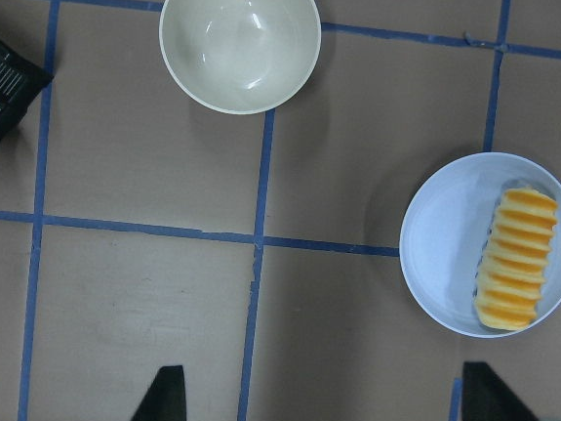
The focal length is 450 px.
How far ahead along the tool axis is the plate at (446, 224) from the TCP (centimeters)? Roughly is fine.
35 cm
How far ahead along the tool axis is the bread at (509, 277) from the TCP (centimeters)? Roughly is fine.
30 cm
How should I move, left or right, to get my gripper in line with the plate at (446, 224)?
Right
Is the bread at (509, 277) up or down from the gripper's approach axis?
Down
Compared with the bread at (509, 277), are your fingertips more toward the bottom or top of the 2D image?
Bottom
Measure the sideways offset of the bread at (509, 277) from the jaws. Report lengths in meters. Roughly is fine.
Right: 0.22 m
